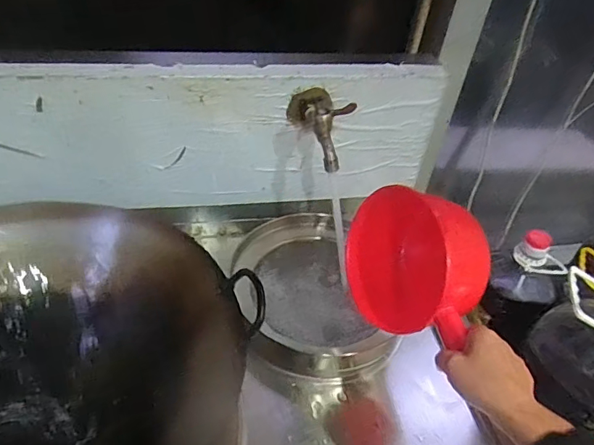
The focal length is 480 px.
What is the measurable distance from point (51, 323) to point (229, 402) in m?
0.283

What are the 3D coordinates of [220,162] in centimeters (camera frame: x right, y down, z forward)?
(-13.4, -10.5, 84.0)

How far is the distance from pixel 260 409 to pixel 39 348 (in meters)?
0.316

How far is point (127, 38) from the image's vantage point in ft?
3.949

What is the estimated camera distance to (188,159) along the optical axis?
2.708 feet

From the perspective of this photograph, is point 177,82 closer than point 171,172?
Yes

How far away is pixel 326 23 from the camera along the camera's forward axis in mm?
1308

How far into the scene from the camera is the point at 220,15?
1288mm

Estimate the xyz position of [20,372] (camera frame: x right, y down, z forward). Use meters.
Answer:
(-0.367, 0.199, 0.638)

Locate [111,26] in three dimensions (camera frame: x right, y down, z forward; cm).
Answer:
(-45.2, -47.8, 117.0)

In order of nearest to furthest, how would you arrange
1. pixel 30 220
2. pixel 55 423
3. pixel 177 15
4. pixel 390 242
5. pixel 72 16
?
pixel 55 423
pixel 30 220
pixel 390 242
pixel 72 16
pixel 177 15

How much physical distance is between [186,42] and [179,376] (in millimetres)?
971

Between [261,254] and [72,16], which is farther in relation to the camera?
[72,16]

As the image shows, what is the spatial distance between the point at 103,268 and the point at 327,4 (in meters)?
0.958

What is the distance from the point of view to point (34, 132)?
0.732 meters

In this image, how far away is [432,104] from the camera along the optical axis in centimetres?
83.9

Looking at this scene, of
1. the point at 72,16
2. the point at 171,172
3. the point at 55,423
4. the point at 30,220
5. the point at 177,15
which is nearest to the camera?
the point at 55,423

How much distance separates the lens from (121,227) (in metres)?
0.667

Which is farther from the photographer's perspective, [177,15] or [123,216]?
[177,15]

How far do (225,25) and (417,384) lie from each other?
40.84 inches

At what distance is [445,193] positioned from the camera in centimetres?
139.6

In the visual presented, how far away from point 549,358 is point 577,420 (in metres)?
0.084

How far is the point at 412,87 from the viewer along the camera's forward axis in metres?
0.804
